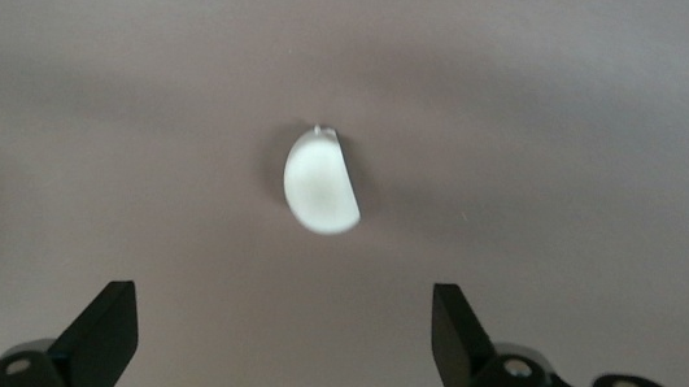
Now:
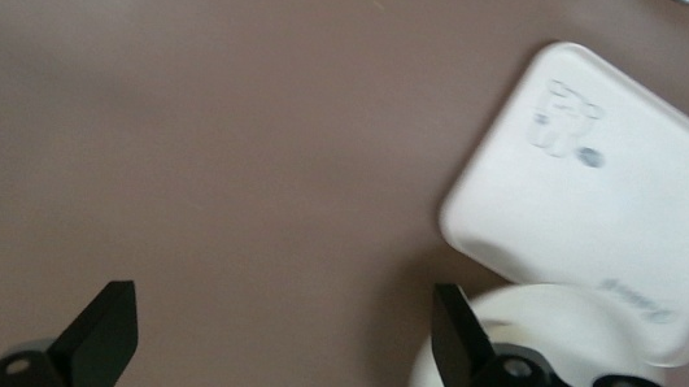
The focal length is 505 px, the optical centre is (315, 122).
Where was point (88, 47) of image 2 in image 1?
[300, 41]
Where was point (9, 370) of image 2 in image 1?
on the gripper
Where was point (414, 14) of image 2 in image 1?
out of view
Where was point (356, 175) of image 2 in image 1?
[662, 146]
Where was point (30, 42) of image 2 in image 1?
[226, 48]
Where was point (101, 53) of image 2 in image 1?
[318, 46]
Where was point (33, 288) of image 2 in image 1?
[278, 335]
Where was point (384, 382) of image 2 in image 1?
out of view
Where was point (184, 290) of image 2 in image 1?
hidden
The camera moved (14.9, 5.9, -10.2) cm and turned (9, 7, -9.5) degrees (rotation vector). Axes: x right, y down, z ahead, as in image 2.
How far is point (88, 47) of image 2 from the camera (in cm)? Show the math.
In image 1: (300, 41)
Lens distortion: small
Without the rotation = (300, 41) rotated by (-9, -7, 9.5) degrees = (246, 114)
Parallax in x = 246 - 88 = 158 px
Pixels from centre = 246 - 315 = -69 px
Depth = (focal length * move right - pixels from centre * move ahead) / parallax = (505 * 14.9 - (-69) * (-10.2)) / 158 = (7524.5 - 703.8) / 158 = 6820.7 / 158 = 43.2 cm
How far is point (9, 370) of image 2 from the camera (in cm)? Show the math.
In image 1: it moves with the camera, so can't triangulate
Depth ≈ 10.4 cm
